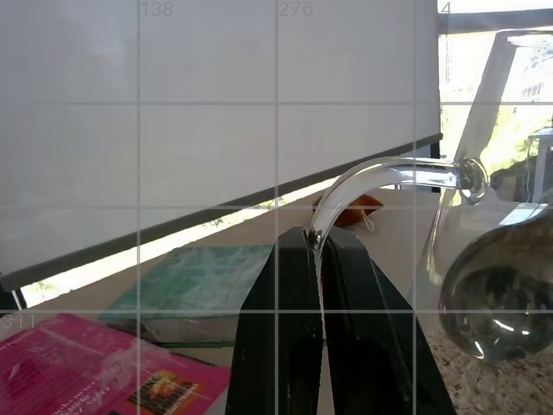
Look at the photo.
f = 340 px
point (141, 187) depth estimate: 26.1 in
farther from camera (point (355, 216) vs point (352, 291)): point (355, 216)
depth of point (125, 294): 13.9 in
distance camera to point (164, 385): 8.8 in
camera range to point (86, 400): 8.6 in
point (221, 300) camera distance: 12.6 in
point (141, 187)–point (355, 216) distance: 16.3 in
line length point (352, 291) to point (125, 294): 13.5 in
